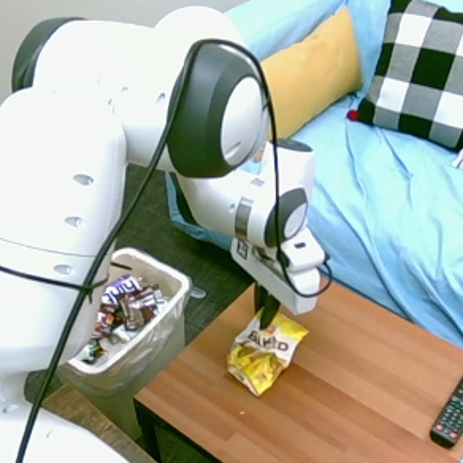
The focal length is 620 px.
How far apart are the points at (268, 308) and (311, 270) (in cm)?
13.3
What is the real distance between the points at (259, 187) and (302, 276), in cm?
17.2
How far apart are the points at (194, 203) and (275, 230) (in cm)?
12.2
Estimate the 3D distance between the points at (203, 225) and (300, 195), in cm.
14.6
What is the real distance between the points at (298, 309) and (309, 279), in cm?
5.2
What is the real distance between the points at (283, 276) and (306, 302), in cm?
5.7
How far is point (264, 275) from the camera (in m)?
1.04
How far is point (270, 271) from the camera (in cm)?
102.0
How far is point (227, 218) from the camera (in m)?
0.87
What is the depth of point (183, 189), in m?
0.85
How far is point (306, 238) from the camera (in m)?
0.98
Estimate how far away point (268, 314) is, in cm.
107.4
